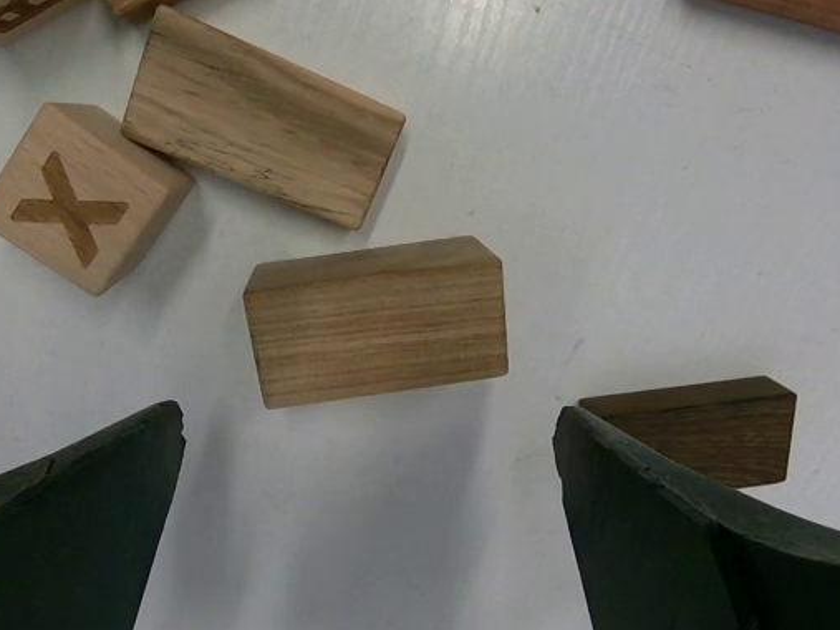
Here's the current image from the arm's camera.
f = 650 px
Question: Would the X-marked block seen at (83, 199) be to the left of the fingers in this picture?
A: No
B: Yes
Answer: B

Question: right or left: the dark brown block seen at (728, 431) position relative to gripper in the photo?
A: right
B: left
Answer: A

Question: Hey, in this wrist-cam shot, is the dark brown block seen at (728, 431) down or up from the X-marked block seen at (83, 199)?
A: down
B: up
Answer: A

